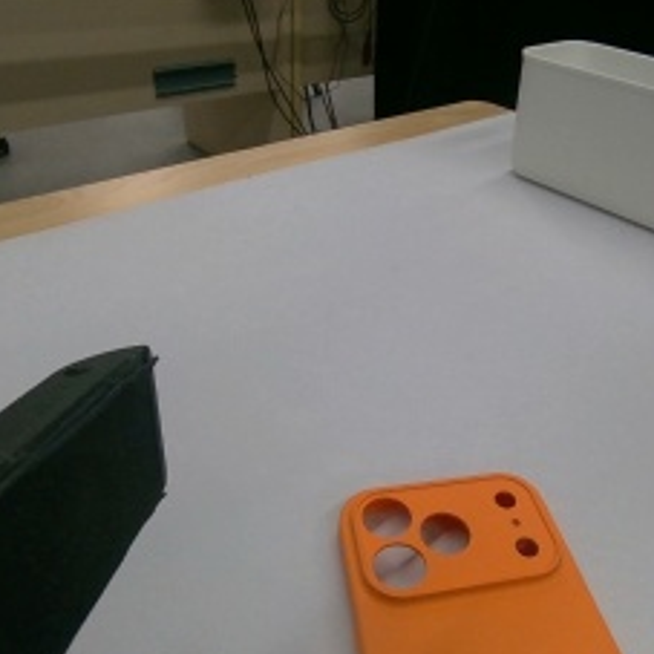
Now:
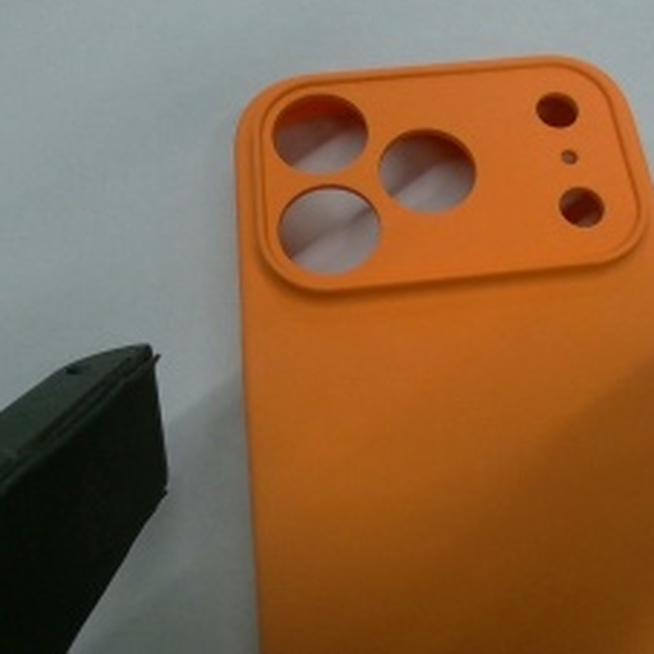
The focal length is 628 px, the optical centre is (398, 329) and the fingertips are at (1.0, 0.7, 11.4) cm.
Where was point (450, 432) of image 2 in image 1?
out of view
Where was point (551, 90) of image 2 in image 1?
[500, 489]
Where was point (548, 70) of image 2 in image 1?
[497, 480]
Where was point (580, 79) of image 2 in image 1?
[513, 483]
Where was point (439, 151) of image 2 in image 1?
[448, 523]
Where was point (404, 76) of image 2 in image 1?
[426, 485]
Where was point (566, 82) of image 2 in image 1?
[507, 485]
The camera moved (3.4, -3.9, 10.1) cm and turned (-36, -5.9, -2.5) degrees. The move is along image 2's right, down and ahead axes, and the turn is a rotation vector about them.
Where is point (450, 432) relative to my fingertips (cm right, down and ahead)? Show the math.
Match in image 1: out of view, so can't triangulate
Depth by eye ~ 10.0 cm
Right of the camera = (x - centre x) * depth / focal length = (450 - 398) * 10.0 / 628 = 0.8 cm
Down from the camera = (y - centre y) * depth / focal length = (432 - 329) * 10.0 / 628 = 1.6 cm
From the fingertips = (right, down, depth) - fingertips = (0.8, 1.6, 10.0) - (1.0, 0.7, 11.4) = (-0.2, 0.9, -1.4) cm
Is that point where the fingertips would close? yes
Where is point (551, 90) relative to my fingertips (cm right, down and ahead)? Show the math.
Match in image 1: (500, 489)
Lens distortion: small
With the camera's turn undone = (500, 489) rotated by (36, 5.9, 2.5) degrees = (577, 84)
Shift in x = 577 - 551 = 26 px
Pixels from centre = 577 - 398 = 179 px
Depth = (focal length * move right - pixels from centre * move ahead) / shift = (628 * 3.4 - 179 * 10.1) / 26 = (2135.2 - 1807.9) / 26 = 327.3 / 26 = 12.6 cm
Right of the camera = (x - centre x) * depth / focal length = (551 - 398) * 12.6 / 628 = 3.1 cm
Down from the camera = (y - centre y) * depth / focal length = (90 - 329) * 12.6 / 628 = -4.8 cm
From the fingertips = (right, down, depth) - fingertips = (3.1, -4.8, 12.6) - (1.0, 0.7, 11.4) = (2.1, -5.5, 1.2) cm
Is that point where the fingertips would close? no
